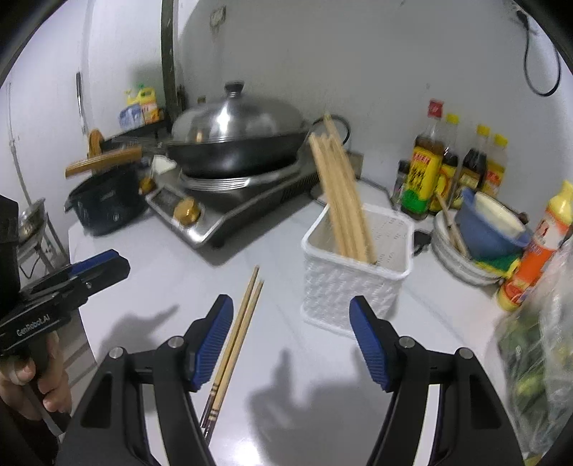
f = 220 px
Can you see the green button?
No.
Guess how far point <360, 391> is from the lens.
Its depth is about 0.182 m.
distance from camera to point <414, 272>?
Estimated at 0.310 m.
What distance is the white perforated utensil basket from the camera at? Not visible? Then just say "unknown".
Somewhere near 0.179 m.
